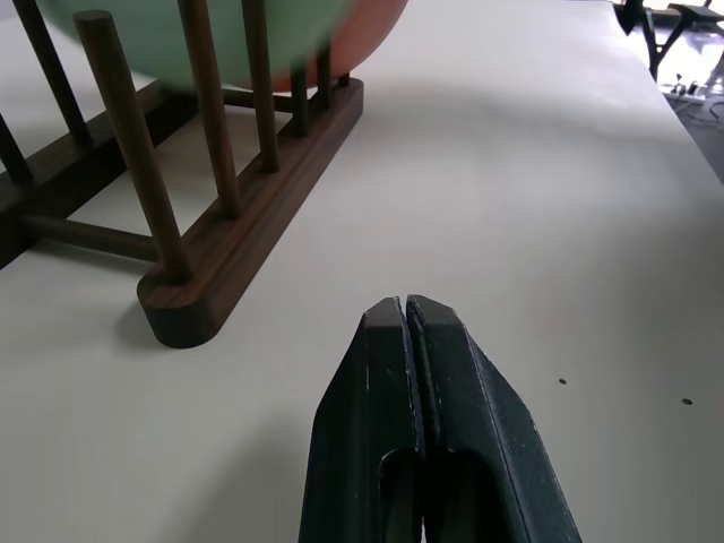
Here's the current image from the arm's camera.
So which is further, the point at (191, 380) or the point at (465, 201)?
The point at (465, 201)
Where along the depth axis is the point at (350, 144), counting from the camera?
26.5 centimeters
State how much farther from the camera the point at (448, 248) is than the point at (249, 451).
7.1 centimeters
